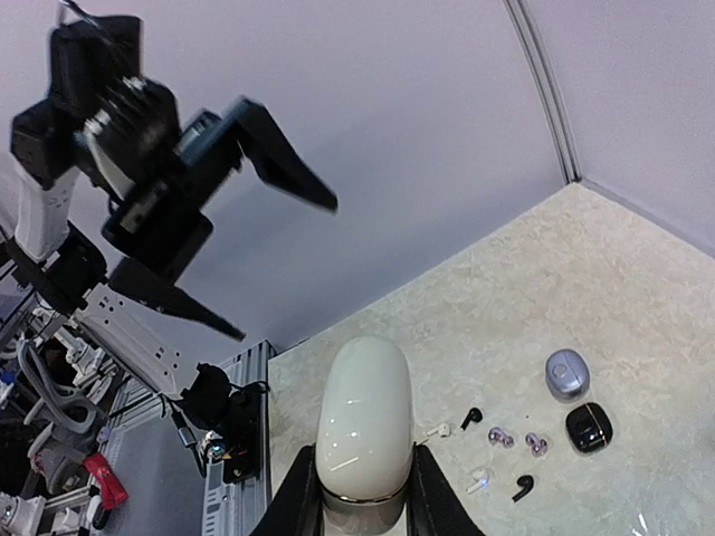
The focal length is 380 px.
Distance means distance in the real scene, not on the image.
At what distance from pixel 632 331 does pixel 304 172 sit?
426 millimetres

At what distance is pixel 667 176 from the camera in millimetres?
427

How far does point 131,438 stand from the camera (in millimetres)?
730

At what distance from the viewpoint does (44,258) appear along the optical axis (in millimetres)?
355

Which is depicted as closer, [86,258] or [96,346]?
[86,258]

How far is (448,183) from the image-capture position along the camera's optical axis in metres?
0.673

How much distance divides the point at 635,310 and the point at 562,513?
10.54 inches

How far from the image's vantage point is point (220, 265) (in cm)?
66.9

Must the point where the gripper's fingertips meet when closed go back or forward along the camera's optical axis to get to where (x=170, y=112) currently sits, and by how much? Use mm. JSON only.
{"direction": "forward", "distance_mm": 63}

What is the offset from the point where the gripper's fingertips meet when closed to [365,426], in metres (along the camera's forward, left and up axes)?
(-0.018, 0.000, 0.019)

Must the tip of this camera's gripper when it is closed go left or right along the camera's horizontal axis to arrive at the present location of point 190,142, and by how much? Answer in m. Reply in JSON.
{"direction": "left", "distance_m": 0.101}

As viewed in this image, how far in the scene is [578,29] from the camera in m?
0.434

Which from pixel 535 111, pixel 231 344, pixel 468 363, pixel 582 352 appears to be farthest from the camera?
pixel 231 344

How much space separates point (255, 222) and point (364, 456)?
61.1 cm

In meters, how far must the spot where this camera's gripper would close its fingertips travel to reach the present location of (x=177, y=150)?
0.195

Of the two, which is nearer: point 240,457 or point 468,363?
point 468,363

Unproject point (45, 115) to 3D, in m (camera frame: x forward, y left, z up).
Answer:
(0.195, 0.227, 0.109)

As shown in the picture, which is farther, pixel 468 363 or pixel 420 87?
pixel 420 87

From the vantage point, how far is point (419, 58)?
0.557m

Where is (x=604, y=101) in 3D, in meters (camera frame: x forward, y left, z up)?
(0.480, -0.391, 0.263)

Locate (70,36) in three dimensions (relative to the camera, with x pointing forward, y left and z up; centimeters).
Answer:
(15.4, 17.4, 13.9)

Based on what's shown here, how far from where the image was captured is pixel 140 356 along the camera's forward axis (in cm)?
45.6

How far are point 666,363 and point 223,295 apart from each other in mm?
715

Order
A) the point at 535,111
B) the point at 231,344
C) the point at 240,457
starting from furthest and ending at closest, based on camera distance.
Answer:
the point at 231,344 → the point at 535,111 → the point at 240,457

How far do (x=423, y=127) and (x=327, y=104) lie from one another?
0.168m

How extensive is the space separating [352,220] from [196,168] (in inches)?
18.88

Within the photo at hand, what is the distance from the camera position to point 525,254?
1.934 feet
